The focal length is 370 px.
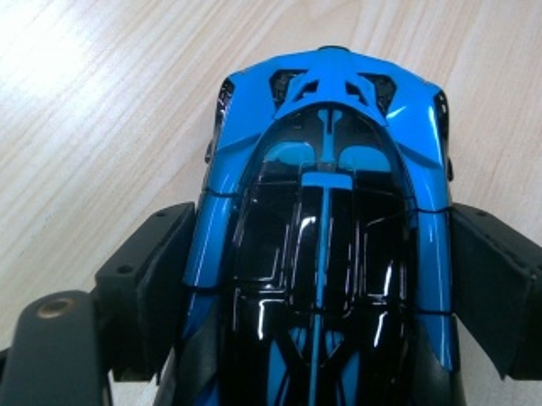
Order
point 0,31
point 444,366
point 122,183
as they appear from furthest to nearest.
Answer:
point 0,31, point 122,183, point 444,366

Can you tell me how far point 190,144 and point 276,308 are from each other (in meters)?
0.08

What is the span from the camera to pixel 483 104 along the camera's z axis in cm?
13.3

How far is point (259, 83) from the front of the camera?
0.09m

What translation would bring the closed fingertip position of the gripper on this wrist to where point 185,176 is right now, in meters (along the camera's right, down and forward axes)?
(-0.043, -0.017, 0.018)

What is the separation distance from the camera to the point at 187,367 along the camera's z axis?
0.07 metres

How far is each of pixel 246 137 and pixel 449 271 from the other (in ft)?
0.18

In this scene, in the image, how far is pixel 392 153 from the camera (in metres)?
0.08

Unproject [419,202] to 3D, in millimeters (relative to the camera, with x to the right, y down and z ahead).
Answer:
(33, 0, 80)

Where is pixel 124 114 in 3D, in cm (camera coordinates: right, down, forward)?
(-5.7, -3.5, 14.5)

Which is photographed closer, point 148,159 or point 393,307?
point 393,307

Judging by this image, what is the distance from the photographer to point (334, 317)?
0.07m

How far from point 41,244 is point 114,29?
10.0 centimetres

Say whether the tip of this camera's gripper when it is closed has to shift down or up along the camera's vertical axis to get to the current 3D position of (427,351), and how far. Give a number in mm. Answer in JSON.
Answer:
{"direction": "down", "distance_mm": 22}

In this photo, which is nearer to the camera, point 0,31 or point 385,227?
point 385,227

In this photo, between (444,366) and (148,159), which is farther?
(148,159)

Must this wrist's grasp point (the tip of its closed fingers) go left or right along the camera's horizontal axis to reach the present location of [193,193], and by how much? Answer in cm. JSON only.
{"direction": "left", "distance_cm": 3.9}

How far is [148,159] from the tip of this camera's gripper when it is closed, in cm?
6.6

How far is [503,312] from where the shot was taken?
0.07 m

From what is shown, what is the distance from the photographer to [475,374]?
9.8 cm

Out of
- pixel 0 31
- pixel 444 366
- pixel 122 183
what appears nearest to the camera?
pixel 444 366

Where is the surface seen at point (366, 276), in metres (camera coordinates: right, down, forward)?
(0.019, 0.015, 0.074)

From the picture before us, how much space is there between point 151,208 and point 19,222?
47 millimetres

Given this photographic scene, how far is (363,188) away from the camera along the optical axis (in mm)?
79

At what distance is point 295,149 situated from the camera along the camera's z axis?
3.29 inches

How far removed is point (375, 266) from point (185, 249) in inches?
1.61

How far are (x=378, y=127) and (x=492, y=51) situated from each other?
0.319 feet
